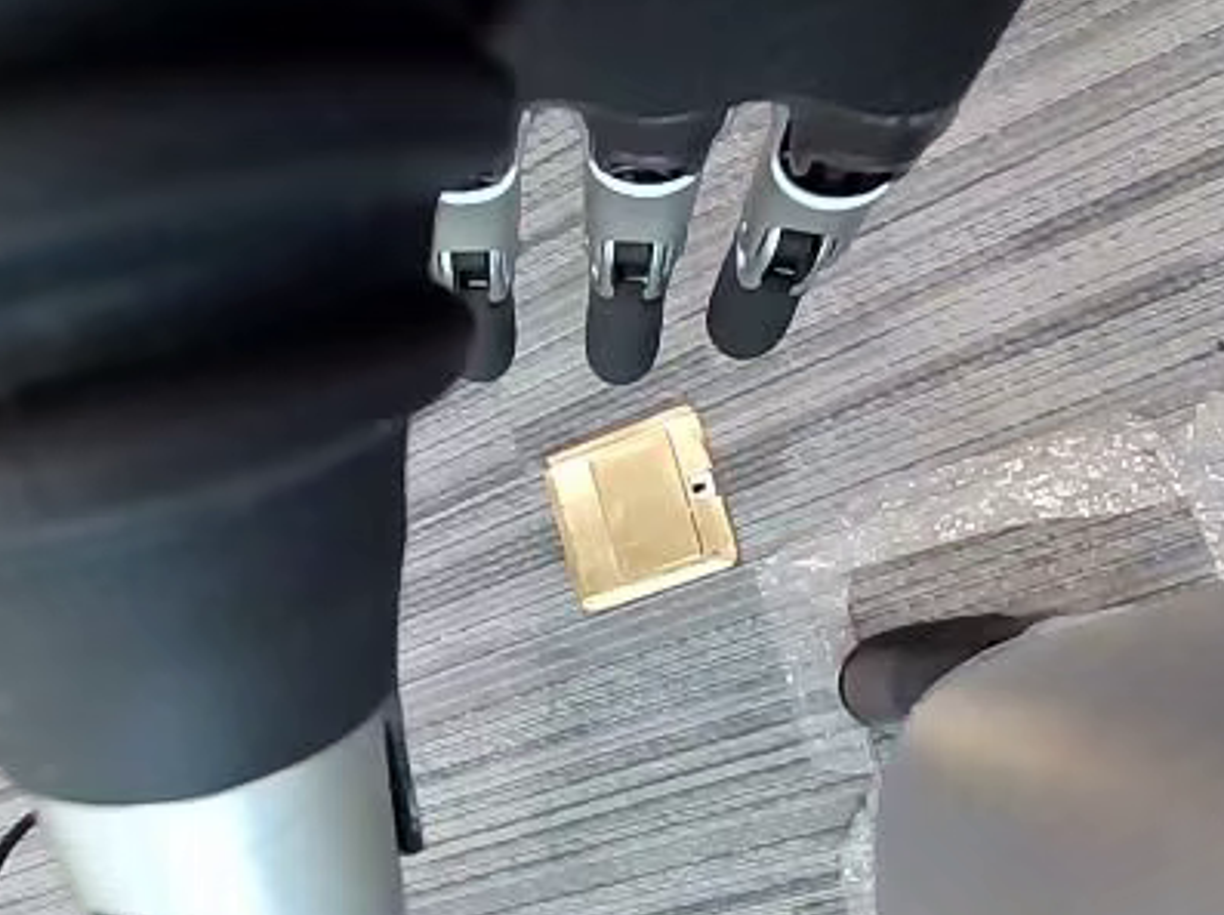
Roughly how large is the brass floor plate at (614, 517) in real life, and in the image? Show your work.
Real size ≈ 11.0 cm
Endpoints: (558, 536), (713, 484)
Size in pixels = sqrt((713 - 558)^2 + (536 - 484)^2) = 163 px
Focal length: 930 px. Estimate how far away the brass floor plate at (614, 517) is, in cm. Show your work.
Depth = focal length * real size / size in pixels = 930 * 11.0 / 163 = 62.8 cm
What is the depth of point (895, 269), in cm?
59.8
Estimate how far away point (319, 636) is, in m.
0.066
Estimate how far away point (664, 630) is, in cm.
62.2
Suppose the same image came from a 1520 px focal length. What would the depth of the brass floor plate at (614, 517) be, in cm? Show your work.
Depth = focal length * real size / size in pixels = 1520 * 11.0 / 163 = 102.6 cm
